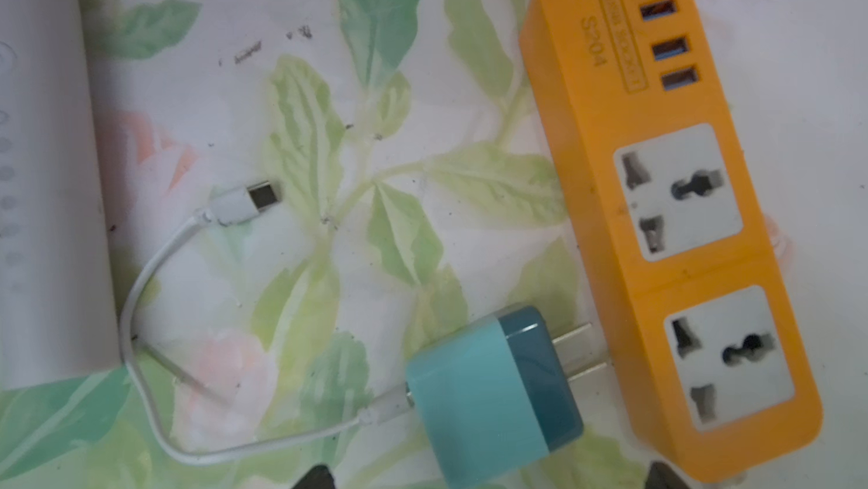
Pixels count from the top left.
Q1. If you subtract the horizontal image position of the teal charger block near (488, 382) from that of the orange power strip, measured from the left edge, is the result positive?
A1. yes

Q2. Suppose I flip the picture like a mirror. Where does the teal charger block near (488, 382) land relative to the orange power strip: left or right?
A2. right

